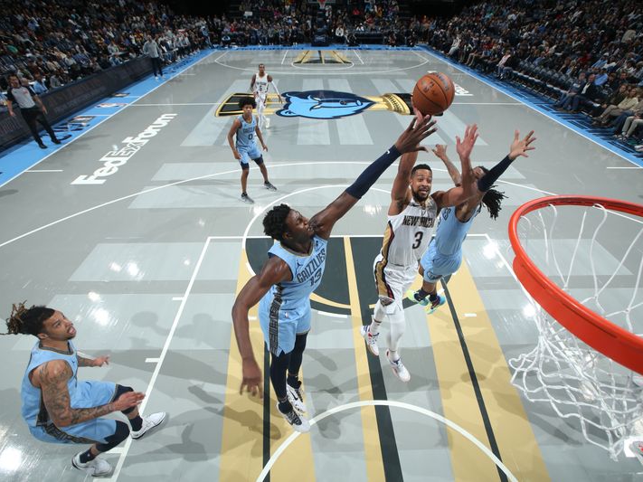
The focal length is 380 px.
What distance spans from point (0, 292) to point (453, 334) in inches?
237

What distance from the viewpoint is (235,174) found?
831 cm

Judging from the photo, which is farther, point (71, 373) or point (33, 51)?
point (33, 51)

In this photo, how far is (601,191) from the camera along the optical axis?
773 cm

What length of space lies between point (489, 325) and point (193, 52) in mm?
25583

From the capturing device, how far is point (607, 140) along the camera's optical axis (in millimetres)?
10462

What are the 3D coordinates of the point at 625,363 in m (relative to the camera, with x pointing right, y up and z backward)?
(1.78, -0.72, -2.22)

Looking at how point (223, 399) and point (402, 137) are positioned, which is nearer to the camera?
point (402, 137)

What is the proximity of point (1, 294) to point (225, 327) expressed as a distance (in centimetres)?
324

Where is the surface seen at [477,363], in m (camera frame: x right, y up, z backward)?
(1.72, -1.35, -4.15)

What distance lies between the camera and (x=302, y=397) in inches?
149

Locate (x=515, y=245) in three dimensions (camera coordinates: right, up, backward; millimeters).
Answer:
(1562, -36, -3033)

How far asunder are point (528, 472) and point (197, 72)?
19743 millimetres

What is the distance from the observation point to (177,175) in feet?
27.1

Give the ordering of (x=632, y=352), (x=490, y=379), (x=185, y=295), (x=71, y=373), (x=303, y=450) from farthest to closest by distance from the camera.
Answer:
1. (x=185, y=295)
2. (x=490, y=379)
3. (x=303, y=450)
4. (x=71, y=373)
5. (x=632, y=352)

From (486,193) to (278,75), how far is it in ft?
51.1

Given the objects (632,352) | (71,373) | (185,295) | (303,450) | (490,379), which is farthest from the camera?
(185,295)

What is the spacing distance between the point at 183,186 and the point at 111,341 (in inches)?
163

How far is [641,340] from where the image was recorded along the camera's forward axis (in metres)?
2.09

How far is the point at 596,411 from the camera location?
12.1ft

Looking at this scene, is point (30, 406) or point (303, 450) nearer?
point (30, 406)

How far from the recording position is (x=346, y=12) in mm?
31040

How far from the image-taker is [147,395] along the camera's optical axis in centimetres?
380
